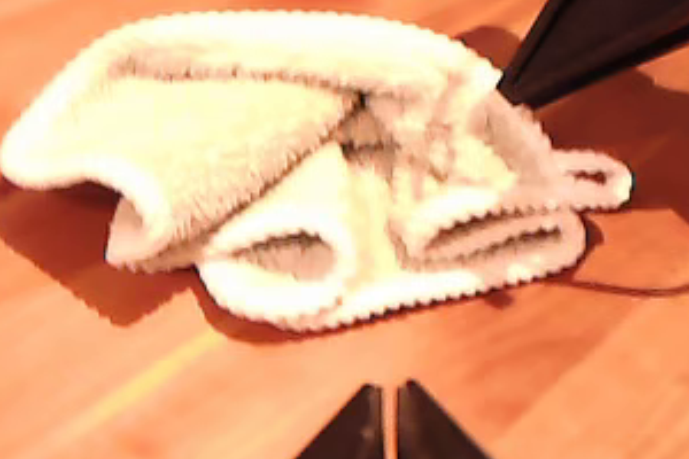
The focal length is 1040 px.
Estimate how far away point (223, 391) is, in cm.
34.0
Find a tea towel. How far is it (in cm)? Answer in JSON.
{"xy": [269, 164], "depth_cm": 37.1}
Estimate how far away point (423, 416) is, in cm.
11.9
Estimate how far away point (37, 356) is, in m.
0.34
